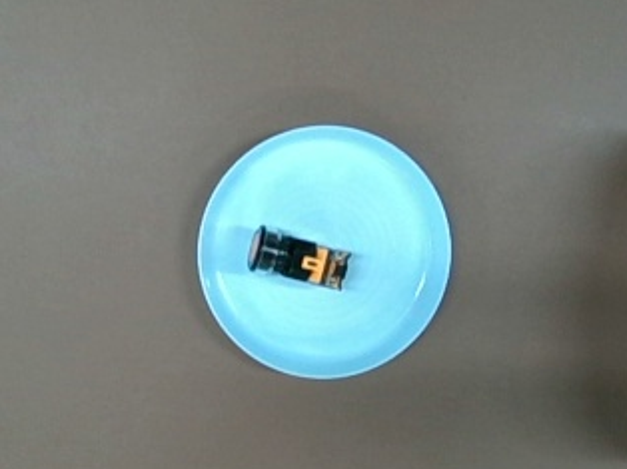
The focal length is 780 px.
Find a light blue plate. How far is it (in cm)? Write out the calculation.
Location: (338, 188)
Opposite edges: (198, 252), (450, 252)
Span in the image = 450 − 198 = 252 px
Actual span ≈ 18.5 cm
Distance = focal length × actual span / span in the image = 780 × 18.5 / 252 = 57.3 cm
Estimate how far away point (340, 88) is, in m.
0.576
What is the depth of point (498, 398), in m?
0.598
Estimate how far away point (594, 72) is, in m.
0.581
